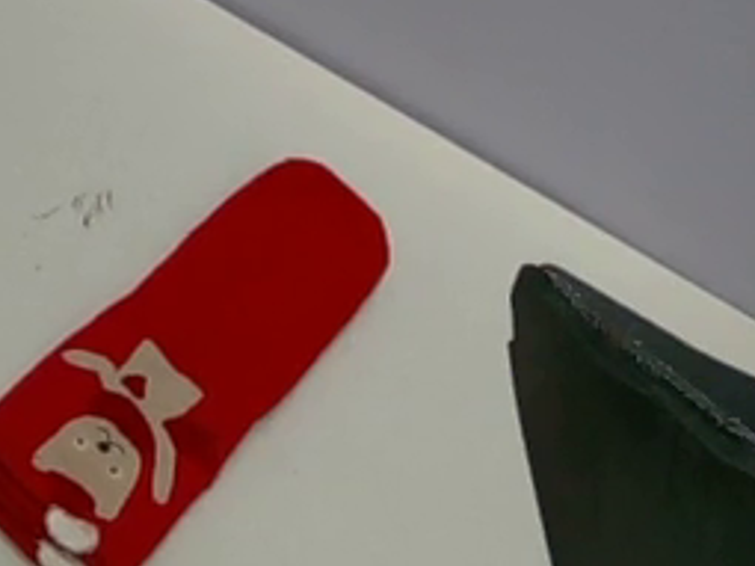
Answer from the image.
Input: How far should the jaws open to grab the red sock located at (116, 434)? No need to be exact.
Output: Looks like 8 cm.
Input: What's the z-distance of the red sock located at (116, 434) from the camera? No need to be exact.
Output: I'd say 46 cm.
